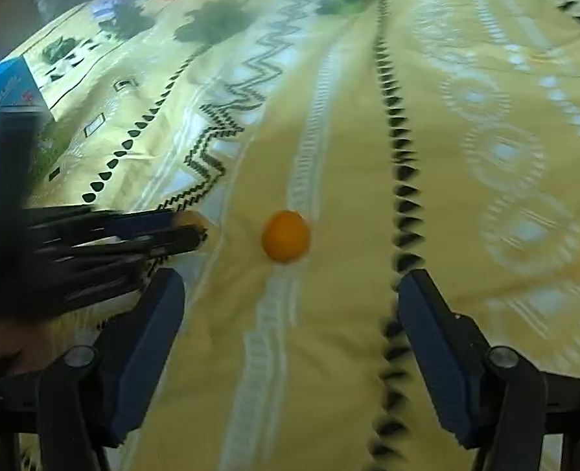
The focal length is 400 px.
Say the depth of the spot at <382, 289>. Give it in inches. Round it. Use a full sentence. -> The depth at the spot at <382, 289> is 10in.
Okay, the spot at <517, 249> versus the orange at pixel <286, 236>: which one's closer to the camera? Use a full sentence. -> From the camera's viewpoint, the closer of the spot at <517, 249> and the orange at pixel <286, 236> is the spot at <517, 249>.
Need the camera-distance difference: the spot at <366, 15> minus the spot at <463, 28>. Give it in inches. Round it. Use a full sentence. -> In this image, the spot at <366, 15> is behind the spot at <463, 28> by roughly 3in.
how far apart the spot at <463, 28> and the orange at pixel <286, 236>
Give it in inches. Round it. Use a full sentence. -> Measured in 3D, the distance from the spot at <463, 28> to the orange at pixel <286, 236> is 17in.
